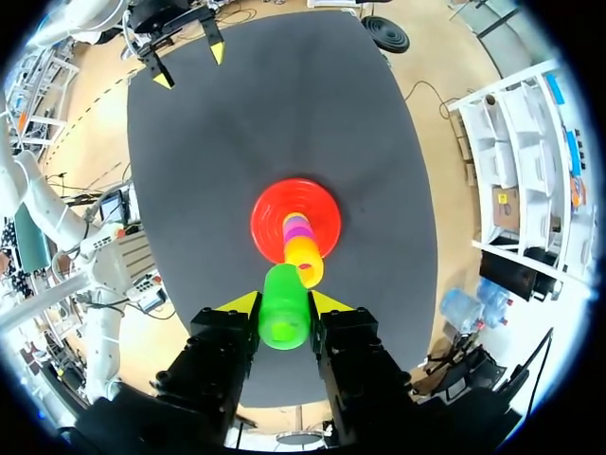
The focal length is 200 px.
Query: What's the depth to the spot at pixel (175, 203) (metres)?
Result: roughly 0.39 metres
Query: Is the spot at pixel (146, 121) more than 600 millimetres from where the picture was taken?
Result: no
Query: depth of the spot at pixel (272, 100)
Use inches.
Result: roughly 14 inches
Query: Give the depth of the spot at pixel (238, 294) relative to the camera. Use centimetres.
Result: roughly 41 centimetres
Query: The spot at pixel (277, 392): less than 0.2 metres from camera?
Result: no
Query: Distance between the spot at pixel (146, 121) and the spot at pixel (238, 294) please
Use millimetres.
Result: roughly 481 millimetres
